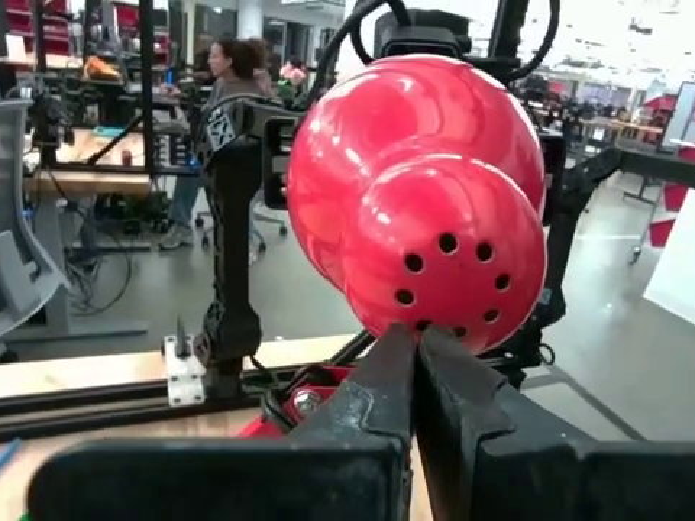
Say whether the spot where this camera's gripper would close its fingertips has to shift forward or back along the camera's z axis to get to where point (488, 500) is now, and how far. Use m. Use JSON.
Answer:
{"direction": "back", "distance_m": 0.052}

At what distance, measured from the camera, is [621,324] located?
3.060 meters

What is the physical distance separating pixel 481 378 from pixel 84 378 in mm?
836

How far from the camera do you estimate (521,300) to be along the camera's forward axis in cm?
11.5

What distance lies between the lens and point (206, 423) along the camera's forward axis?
0.716m

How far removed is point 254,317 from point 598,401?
2162 millimetres

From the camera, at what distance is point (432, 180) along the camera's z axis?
0.112m

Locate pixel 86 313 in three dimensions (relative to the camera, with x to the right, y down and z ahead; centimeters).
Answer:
(-127.1, 25.8, 234.2)

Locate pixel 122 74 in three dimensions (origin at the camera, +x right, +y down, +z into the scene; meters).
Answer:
(-1.417, -1.174, 3.029)

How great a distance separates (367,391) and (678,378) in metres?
3.161

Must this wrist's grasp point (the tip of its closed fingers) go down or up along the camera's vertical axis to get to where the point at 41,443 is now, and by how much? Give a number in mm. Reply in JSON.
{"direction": "down", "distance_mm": 226}

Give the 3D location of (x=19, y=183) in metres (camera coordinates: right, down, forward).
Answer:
(-1.026, -0.242, 1.516)

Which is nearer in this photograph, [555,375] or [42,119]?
[42,119]

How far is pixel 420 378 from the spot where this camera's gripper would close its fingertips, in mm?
21

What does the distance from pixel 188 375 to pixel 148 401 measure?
71 mm

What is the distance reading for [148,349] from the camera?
2143 mm

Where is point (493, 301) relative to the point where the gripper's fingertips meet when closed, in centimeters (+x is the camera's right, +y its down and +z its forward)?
(1.9, -1.0, 0.3)

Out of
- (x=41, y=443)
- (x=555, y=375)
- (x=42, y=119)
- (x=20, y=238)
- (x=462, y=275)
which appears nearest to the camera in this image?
(x=462, y=275)

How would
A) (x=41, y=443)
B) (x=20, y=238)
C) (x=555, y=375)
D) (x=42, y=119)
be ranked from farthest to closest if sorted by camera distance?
(x=555, y=375) → (x=42, y=119) → (x=20, y=238) → (x=41, y=443)

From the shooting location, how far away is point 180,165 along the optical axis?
7.165ft

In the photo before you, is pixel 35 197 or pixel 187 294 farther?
pixel 187 294

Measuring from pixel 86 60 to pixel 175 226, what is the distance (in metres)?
1.146

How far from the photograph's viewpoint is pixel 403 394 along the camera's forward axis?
0.070 m

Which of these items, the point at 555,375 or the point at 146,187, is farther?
the point at 555,375

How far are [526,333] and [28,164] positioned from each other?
1.912 meters

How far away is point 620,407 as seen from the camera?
223.0cm

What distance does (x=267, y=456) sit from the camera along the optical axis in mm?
35
